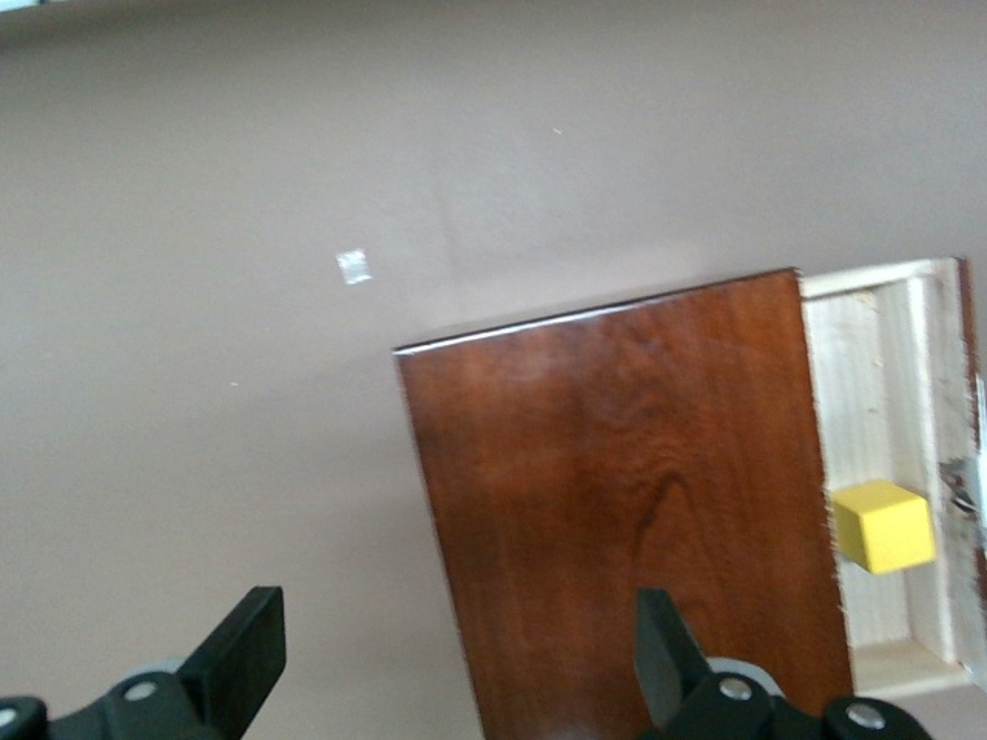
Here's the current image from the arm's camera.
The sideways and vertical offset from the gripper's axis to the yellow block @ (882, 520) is 29.0 centimetres to the right and 6.6 centimetres down.
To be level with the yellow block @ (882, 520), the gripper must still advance 26.4 centimetres.
